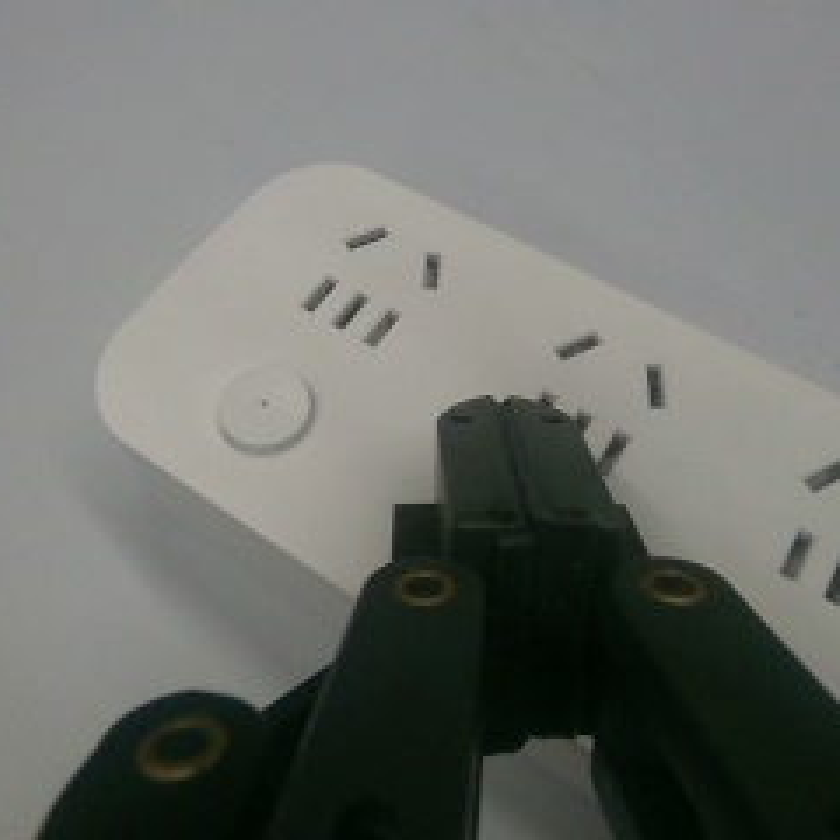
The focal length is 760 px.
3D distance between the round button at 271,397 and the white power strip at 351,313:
21 mm.
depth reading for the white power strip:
127 mm.
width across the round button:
15 mm.
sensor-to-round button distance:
117 mm.
